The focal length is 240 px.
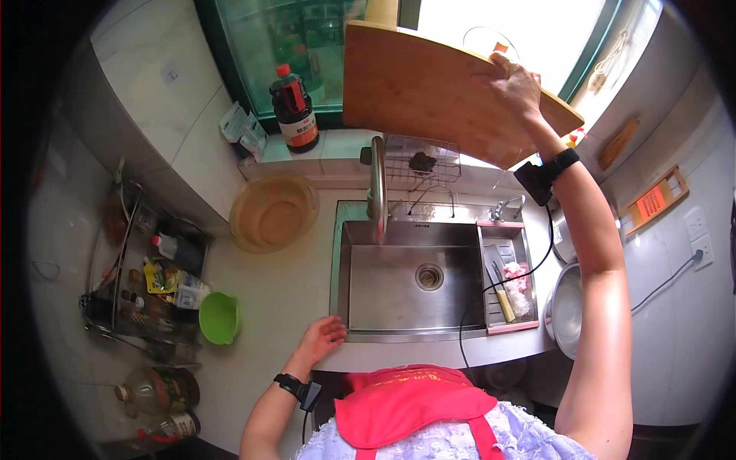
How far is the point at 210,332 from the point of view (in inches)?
19.18

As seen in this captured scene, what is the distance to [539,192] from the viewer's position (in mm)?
300

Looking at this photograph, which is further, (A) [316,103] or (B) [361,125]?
(A) [316,103]

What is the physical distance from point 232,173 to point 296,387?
650mm

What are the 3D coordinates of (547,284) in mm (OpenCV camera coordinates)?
(566, 158, 693)

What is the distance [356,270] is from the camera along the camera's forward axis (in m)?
1.067

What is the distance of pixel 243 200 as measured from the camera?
0.665 metres

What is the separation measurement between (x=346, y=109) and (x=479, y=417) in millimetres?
600

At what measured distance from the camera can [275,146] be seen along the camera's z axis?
4.132ft

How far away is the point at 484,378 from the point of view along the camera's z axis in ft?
3.497

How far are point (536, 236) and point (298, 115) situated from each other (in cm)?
88.7

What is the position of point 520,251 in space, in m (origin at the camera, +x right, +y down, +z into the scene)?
(0.483, 0.040, 0.771)

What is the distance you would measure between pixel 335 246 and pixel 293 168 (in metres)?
0.278

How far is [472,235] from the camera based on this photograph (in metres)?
1.014

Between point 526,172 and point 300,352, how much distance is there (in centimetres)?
54.8

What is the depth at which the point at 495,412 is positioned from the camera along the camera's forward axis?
20.2 cm

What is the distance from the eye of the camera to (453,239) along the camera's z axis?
1.043 metres

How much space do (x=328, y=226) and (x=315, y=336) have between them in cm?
34.6

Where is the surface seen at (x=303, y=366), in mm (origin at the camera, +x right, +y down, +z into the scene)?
(-180, 268, 427)
